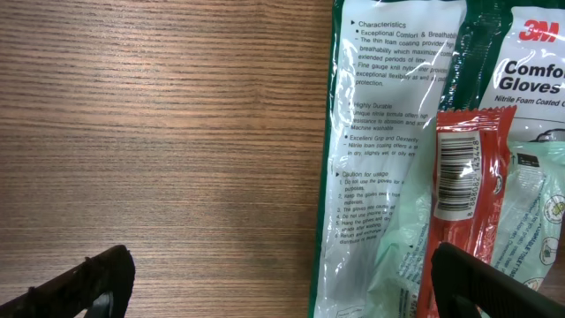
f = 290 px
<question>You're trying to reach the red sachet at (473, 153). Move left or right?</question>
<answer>right</answer>
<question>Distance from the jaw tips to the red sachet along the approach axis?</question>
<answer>0.017 metres</answer>
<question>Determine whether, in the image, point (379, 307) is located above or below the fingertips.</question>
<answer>below</answer>
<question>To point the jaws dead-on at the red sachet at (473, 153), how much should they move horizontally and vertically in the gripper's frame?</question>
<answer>0.066 metres to the right, 0.032 metres up</answer>
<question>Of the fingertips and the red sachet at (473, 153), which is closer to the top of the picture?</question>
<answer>the red sachet at (473, 153)</answer>
